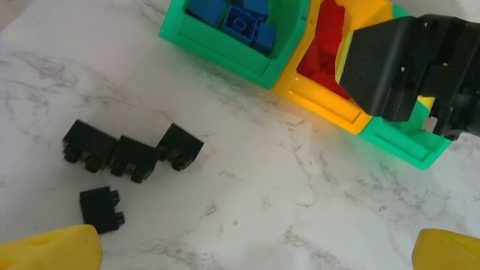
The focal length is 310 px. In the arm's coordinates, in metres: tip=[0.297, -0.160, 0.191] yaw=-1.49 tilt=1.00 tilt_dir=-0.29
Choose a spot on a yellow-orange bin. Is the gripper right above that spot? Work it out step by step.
Yellow-orange bin: pixel (368, 8)
Going straight down, the gripper lands at: (141, 258)
Error right in the image ≈ 0.227 m
Error up in the image ≈ 0.315 m
Image right, in the arm's axes = (cos(yaw), sin(yaw)) = (cos(-1.49), sin(-1.49)) = (0.081, -0.997)
Image up, in the arm's axes = (-sin(yaw), cos(yaw)) = (0.997, 0.081)
Move = error right × image right + error up × image up = 0.227 × (0.081, -0.997) + 0.315 × (0.997, 0.081) = (0.332, -0.201) m
New position = tip + move = (0.297, -0.160) + (0.332, -0.201) = (0.629, -0.361) m
Length of the move = √(0.332² + (-0.201)²) = 0.388 m
Lined up (within 0.02 m)? 0.388 ≥ 0.02, so no
